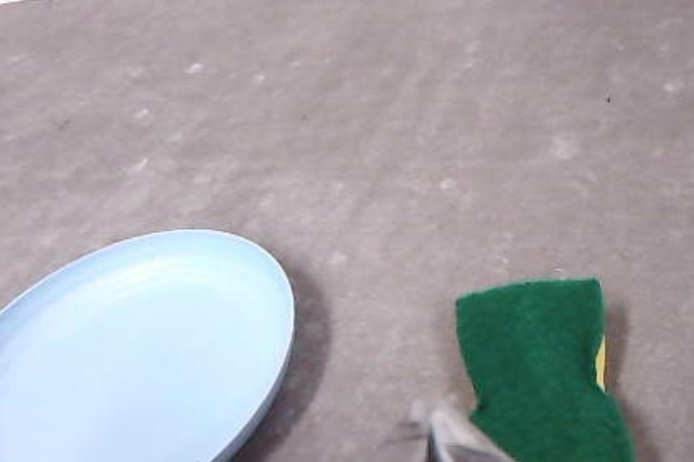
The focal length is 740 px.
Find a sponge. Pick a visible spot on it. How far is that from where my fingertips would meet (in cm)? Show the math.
Where the fingertips would meet: pixel (431, 428), depth ≈ 13.4 cm
Sponge: pixel (529, 335), depth ≈ 32.1 cm
Forward = object depth − fingertip depth = 32.1 − 13.4 = 18.7 cm
Right of the fingertips ≈ 4.3 cm
Down from the fingertips ≈ -0.4 cm
Total distance = √(forward² + right² + down²) = √(18.7² + 4.3² + (-0.4)²) = 19.2 cm
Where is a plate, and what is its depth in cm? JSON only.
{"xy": [112, 386], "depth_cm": 40.2}
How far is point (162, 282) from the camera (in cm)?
45.0
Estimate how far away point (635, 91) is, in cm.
48.7
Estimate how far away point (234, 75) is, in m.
0.637
